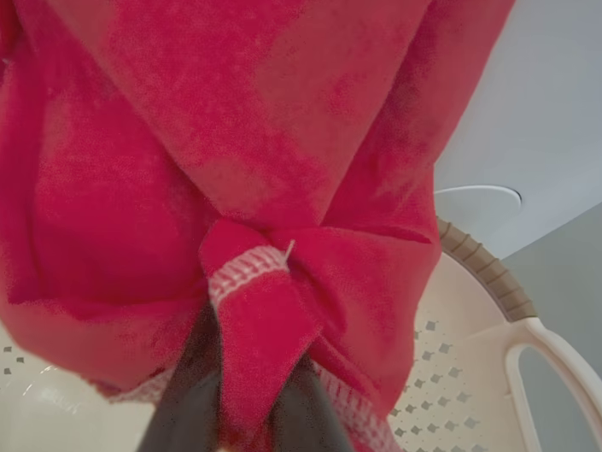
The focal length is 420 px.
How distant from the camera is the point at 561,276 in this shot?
417 millimetres

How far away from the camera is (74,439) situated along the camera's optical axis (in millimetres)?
206

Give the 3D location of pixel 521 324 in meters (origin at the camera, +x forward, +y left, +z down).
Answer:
(0.188, -0.093, 0.042)

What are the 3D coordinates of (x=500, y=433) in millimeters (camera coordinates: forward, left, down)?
(186, -87, 90)

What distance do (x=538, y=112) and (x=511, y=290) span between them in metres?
0.07

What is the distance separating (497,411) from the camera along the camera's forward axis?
189 mm

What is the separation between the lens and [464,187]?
0.23 meters

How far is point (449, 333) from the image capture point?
0.694 ft

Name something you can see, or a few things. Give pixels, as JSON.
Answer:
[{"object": "clothes", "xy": [226, 108]}]

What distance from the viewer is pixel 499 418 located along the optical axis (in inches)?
7.40

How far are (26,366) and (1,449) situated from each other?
0.04 metres

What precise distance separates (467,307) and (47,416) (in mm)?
226

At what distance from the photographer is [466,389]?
0.20m

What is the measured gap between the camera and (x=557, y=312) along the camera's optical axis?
39.6cm
